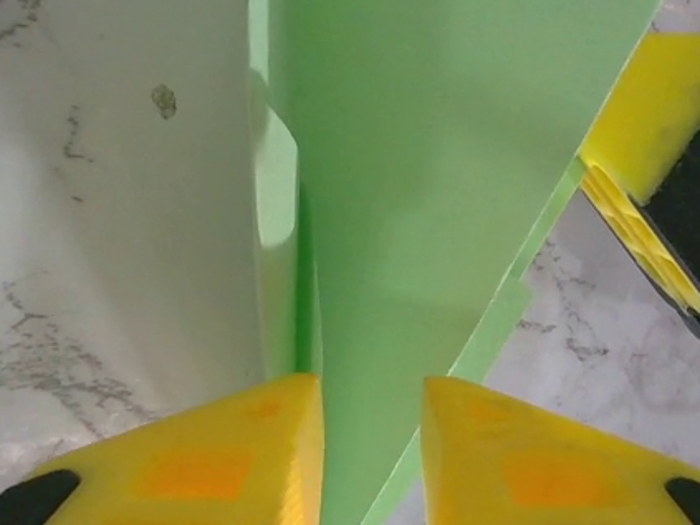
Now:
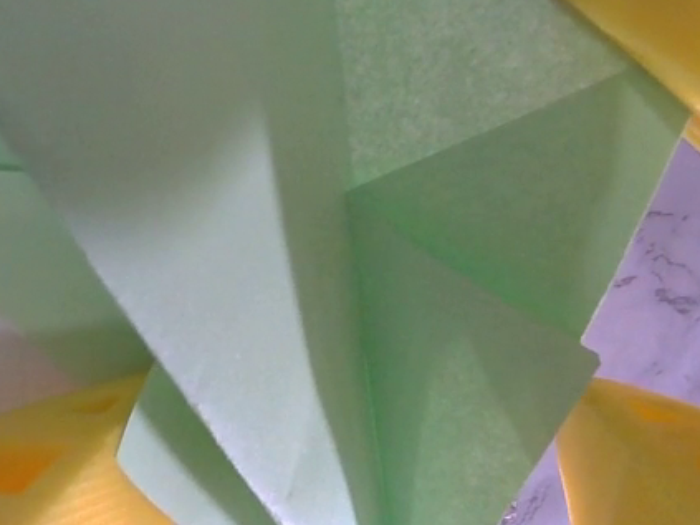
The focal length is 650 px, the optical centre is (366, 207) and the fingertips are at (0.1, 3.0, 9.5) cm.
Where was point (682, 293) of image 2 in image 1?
[583, 345]
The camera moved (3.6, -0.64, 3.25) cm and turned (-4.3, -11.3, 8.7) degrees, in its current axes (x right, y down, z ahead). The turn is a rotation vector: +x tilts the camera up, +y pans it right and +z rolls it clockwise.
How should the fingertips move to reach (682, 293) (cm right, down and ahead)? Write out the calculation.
Same point in image 1: (583, 345)
Lens distortion: small
With the camera's turn undone = (583, 345) rotated by (4.3, 11.3, -8.7) degrees = (751, 258)
Disparity in x = 751 - 682 = 69 px
Pixels from centre = 751 - 366 = 385 px
Depth = (focal length * move right - pixels from centre * move ahead) / disparity = (650 * 3.6 - 385 * 3.25) / 69 = (2340 - 1251.25) / 69 = 1088.75 / 69 = 15.8 cm
Right of the camera = (x - centre x) * depth / focal length = (682 - 366) * 15.8 / 650 = 7.7 cm
Down from the camera = (y - centre y) * depth / focal length = (293 - 207) * 15.8 / 650 = 2.1 cm
From the fingertips = (right, down, depth) - fingertips = (7.7, 2.1, 15.8) - (0.1, 3.0, 9.5) = (7.6, -0.9, 6.3) cm
Between the fingers? no
